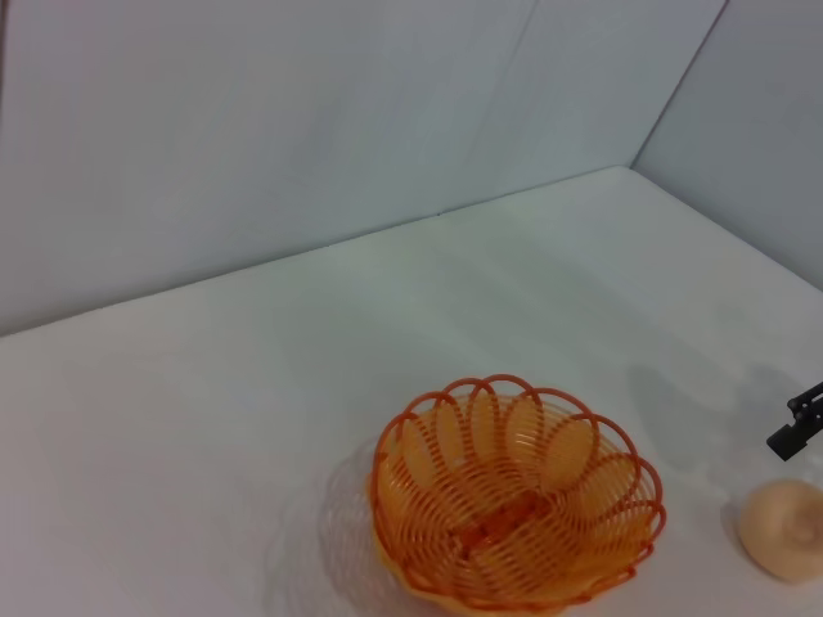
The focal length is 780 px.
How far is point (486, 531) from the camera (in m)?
0.43
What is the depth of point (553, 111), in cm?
71.3
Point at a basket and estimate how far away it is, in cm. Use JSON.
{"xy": [515, 508], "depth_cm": 45.0}
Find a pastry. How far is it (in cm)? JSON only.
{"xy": [785, 528], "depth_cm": 47.6}
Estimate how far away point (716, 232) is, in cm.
90.3
